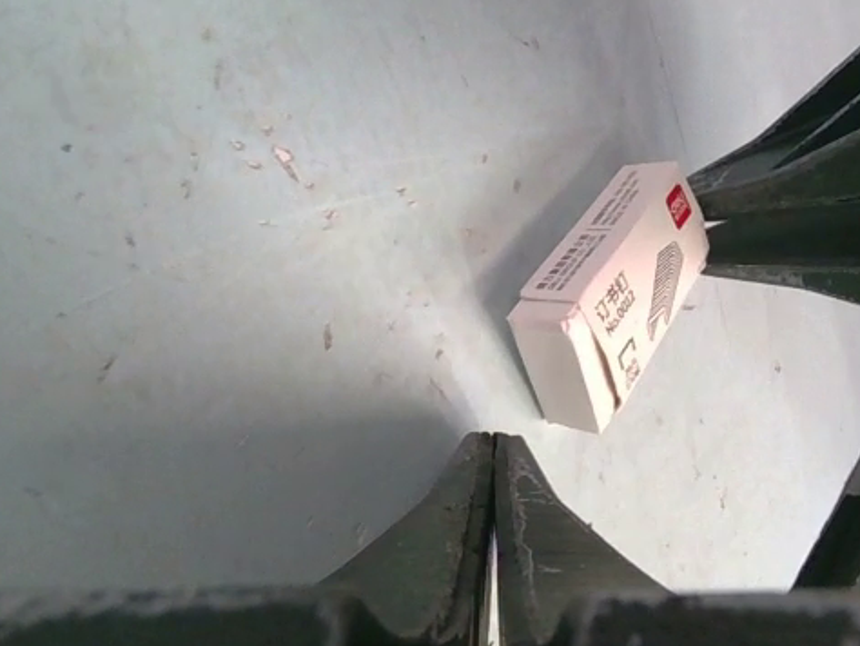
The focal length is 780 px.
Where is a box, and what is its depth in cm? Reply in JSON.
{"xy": [605, 296], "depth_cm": 15.7}
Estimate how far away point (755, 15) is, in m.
0.262
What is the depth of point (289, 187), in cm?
12.5
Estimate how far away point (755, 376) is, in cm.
25.3
